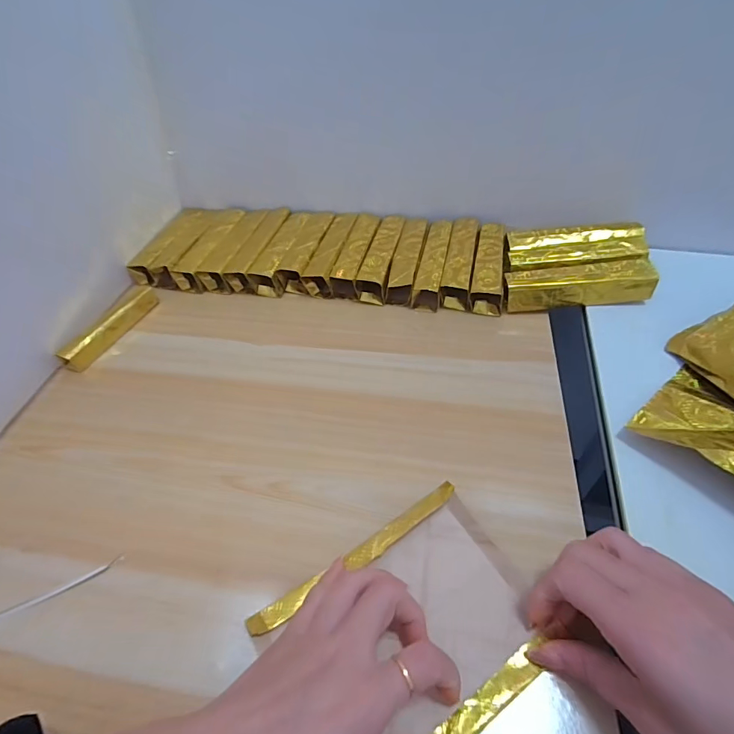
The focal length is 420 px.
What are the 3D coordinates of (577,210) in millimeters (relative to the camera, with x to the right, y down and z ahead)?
(448, -333, 900)

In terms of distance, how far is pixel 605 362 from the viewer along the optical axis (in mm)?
364

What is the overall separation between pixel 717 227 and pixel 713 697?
785 millimetres

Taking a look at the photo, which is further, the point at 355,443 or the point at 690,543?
the point at 355,443

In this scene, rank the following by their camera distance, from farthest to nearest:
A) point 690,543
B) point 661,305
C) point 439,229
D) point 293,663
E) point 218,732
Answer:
point 439,229 > point 661,305 > point 690,543 > point 293,663 > point 218,732

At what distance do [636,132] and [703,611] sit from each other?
85.2 centimetres

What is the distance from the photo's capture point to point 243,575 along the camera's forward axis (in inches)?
10.72

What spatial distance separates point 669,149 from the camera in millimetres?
735

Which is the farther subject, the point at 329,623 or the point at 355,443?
the point at 355,443

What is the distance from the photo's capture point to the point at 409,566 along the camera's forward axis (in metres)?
0.263

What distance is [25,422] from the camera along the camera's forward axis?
1.163ft

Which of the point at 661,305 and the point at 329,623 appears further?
the point at 661,305

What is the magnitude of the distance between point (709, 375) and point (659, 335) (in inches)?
2.34

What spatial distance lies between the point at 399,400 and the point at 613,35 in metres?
0.783

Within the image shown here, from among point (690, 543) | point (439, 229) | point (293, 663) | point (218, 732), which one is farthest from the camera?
point (439, 229)

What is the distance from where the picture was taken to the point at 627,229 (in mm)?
437

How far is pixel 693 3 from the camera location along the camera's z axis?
0.627 metres

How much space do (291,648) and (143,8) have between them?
1.842 ft

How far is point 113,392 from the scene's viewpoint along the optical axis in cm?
38.7

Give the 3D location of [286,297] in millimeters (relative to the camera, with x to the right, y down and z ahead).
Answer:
(-88, -76, 461)

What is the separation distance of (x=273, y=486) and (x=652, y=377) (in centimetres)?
31.7

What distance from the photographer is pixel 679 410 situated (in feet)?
1.033

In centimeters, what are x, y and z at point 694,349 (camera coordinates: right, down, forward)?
(26.7, -1.4, 34.5)
